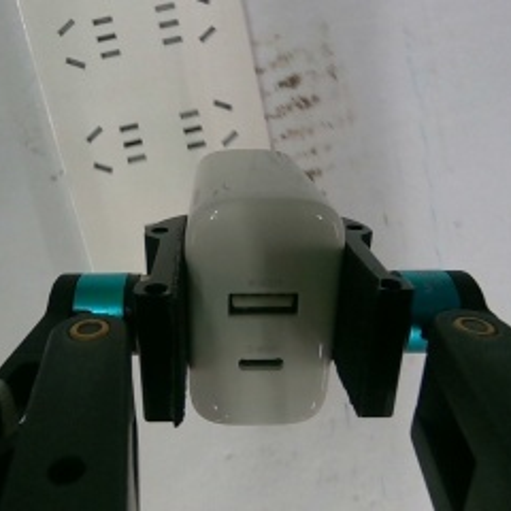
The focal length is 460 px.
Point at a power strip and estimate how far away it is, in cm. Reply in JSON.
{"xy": [143, 62], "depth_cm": 18.4}
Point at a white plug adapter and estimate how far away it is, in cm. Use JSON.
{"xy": [262, 245], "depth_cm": 9.2}
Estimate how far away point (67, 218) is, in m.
0.222
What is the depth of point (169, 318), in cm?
8.3
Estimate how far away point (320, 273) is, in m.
0.094
